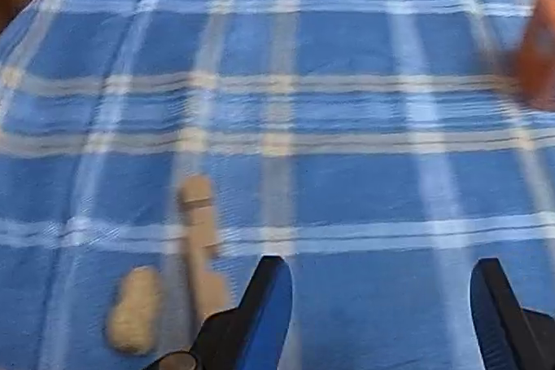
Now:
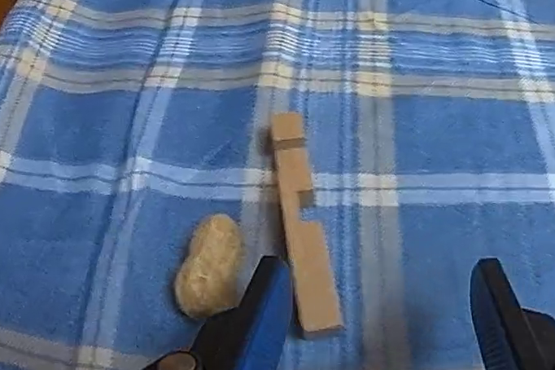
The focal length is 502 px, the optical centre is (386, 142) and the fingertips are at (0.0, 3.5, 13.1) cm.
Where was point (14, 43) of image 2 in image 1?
out of view
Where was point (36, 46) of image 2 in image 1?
out of view
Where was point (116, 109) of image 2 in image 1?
[59, 172]
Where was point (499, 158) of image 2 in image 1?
[386, 208]
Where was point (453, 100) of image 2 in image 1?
[347, 156]
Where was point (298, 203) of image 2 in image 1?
[206, 256]
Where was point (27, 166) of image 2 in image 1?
out of view
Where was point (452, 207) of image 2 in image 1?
[341, 255]
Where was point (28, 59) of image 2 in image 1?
out of view
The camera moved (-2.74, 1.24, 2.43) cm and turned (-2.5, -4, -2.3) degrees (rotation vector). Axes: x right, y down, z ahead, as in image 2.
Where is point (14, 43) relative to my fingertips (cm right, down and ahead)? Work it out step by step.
Same point in image 1: out of view, so can't triangulate
Depth ≈ 17.0 cm
Right of the camera ≈ -16.1 cm
Down from the camera ≈ -4.3 cm
From the fingertips = (right, down, depth) − fingertips = (-16.1, -4.3, 17.0) − (0.0, 3.5, 13.1) = (-16.1, -7.8, 3.9) cm
Would the fingertips close on that exact spot? no
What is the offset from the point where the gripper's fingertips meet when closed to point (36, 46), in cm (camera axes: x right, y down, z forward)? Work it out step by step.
Same point in image 1: out of view, so can't triangulate
Depth ≈ 17.6 cm
Right of the camera ≈ -15.2 cm
Down from the camera ≈ -4.2 cm
From the fingertips = (right, down, depth) − fingertips = (-15.2, -4.2, 17.6) − (0.0, 3.5, 13.1) = (-15.2, -7.7, 4.5) cm
Would the fingertips close on that exact spot? no
